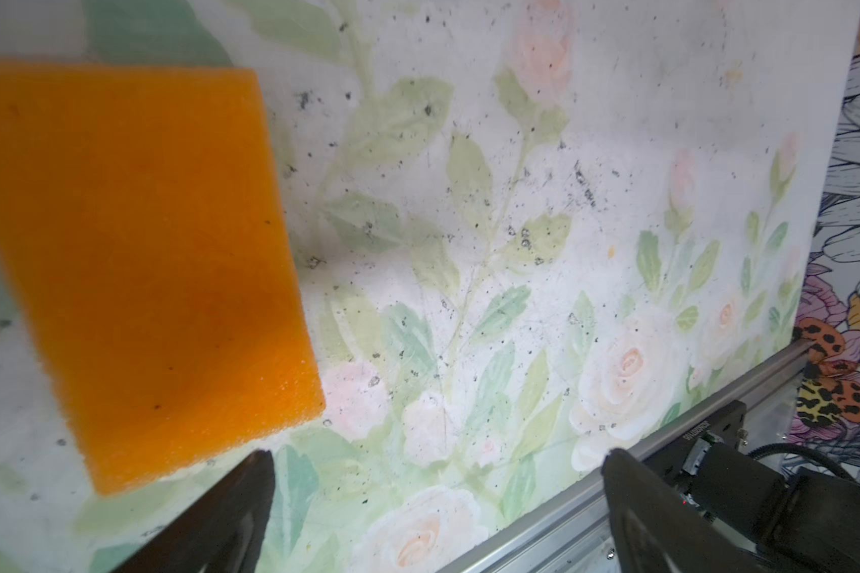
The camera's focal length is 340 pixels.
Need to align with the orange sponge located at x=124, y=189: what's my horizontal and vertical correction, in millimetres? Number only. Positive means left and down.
(+88, -65)
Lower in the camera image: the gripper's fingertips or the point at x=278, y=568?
The point at x=278, y=568
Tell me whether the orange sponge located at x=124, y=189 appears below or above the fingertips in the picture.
Above
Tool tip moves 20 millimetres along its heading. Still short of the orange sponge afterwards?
Yes
